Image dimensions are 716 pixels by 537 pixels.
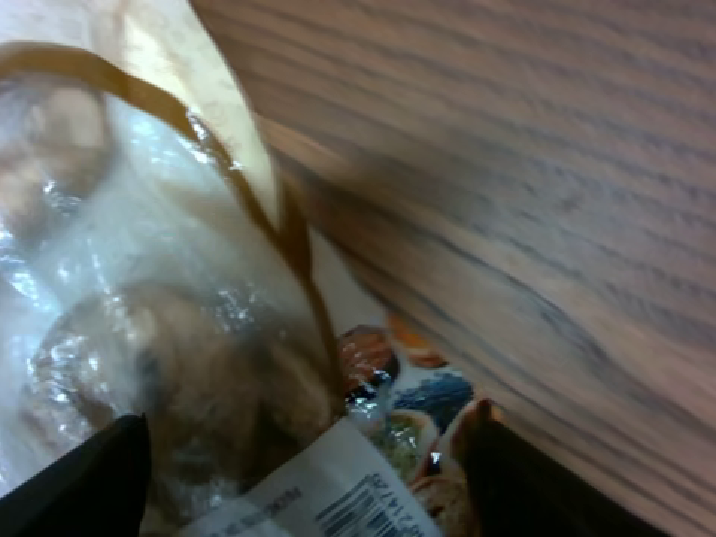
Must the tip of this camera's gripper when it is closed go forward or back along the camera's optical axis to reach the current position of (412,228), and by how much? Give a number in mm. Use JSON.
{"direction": "forward", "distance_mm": 17}

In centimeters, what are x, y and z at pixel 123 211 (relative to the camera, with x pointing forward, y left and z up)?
(11.0, 5.6, 1.4)

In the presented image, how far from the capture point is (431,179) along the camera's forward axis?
112mm

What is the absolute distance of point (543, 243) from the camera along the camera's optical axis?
0.361 ft

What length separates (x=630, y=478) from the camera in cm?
10.8

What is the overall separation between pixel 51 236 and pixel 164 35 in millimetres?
56

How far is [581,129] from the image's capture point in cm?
11.0

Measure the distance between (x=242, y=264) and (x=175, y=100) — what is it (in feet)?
0.140

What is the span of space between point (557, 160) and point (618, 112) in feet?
0.053

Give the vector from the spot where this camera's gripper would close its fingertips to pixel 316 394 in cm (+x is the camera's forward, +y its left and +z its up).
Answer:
(1.1, 0.0, 0.7)

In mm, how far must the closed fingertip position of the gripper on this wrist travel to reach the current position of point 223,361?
27

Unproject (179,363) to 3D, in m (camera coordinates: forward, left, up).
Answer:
(0.104, 0.039, -0.021)

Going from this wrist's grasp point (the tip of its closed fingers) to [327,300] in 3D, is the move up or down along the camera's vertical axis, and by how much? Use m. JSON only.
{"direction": "up", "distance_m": 0.027}

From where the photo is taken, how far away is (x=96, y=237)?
10.9 centimetres

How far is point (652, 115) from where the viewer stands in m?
0.109

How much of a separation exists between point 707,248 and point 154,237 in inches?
4.75

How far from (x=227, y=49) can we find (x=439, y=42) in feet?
0.166

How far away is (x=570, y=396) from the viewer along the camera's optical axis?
4.30 inches

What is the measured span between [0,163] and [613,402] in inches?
6.04

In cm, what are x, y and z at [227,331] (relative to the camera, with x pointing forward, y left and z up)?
(10.6, 2.9, -1.4)

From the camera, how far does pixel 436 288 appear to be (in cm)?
11.1

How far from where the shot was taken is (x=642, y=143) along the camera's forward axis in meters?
0.109
